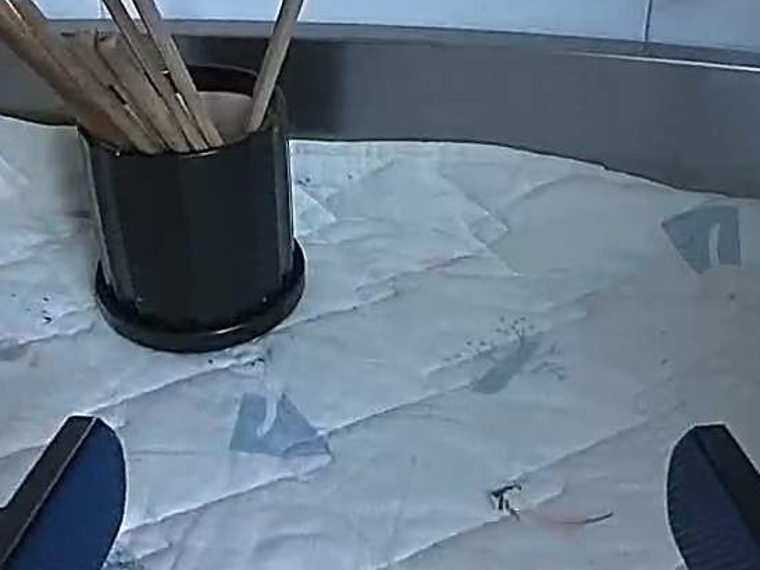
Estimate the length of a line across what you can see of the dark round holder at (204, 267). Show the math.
Real size ≈ 9.6 cm
Edge pixels: (101, 242), (291, 217)
Size in pixels = √((291 - 101)² + (242 - 217)²) = 192 px
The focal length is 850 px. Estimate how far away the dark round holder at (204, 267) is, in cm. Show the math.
Distance from the camera = focal length × real size / size in pixels = 850 × 9.6 / 192 = 42.5 cm
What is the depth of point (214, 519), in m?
0.328
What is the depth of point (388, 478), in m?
0.349
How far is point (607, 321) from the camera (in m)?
0.435
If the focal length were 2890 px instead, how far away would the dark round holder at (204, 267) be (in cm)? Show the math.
Distance from the camera = focal length × real size / size in pixels = 2890 × 9.6 / 192 = 144.5 cm
